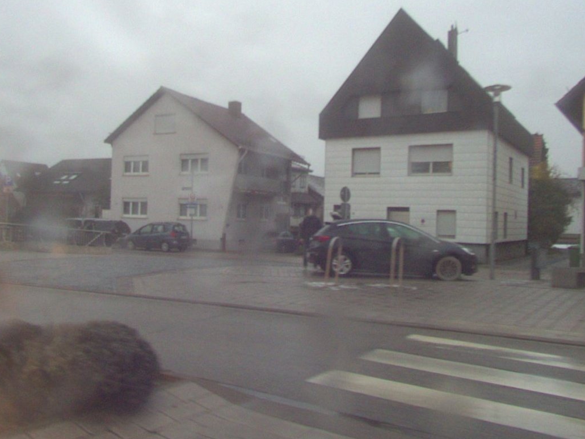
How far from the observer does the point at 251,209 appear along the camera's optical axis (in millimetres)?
37568

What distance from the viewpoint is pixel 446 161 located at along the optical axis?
2891 cm

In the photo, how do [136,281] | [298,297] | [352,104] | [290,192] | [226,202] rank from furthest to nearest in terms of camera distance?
[290,192]
[226,202]
[352,104]
[136,281]
[298,297]

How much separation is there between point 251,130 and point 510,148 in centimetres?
1776

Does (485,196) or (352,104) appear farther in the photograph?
(352,104)

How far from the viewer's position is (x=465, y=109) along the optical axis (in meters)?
28.2

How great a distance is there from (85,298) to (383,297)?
547cm

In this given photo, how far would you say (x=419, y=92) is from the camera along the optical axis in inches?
1156

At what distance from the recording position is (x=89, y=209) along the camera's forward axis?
173 ft

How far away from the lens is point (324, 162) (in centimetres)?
3191

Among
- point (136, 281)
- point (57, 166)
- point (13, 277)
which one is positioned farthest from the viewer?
point (57, 166)

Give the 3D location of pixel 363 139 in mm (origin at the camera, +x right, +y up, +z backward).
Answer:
(3761, 4161, -30868)

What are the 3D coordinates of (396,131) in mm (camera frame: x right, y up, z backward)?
(5289, 4428, -29790)

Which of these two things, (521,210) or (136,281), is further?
(521,210)

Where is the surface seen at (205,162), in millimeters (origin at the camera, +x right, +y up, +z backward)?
(-5477, 3497, -35085)

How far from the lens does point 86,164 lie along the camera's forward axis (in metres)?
59.7

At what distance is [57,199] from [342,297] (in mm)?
53010

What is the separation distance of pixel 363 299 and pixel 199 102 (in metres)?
31.7

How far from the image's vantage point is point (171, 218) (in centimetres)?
3575

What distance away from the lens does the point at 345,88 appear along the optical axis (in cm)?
3118

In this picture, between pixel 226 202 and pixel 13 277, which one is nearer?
pixel 13 277

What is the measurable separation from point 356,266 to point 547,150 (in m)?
43.3

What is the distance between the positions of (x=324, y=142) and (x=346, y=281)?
1944 cm
